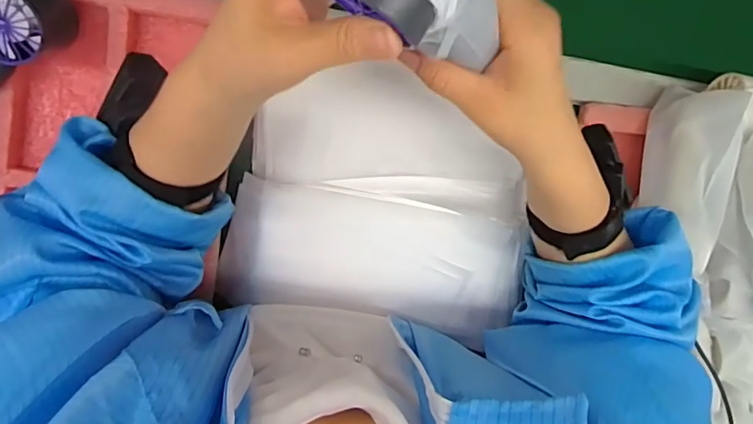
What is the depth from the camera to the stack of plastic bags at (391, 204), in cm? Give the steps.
Opposite edges: (242, 179), (527, 234)
Real span parallel to the image plane ~ 25.4 cm
Apparent span = sqrt((527 - 242)**2 + (234 - 179)**2) = 290 px
Focal length ~ 490 px
Distance = focal length * real span / apparent span = 490 * 25.4 / 290 = 42.9 cm
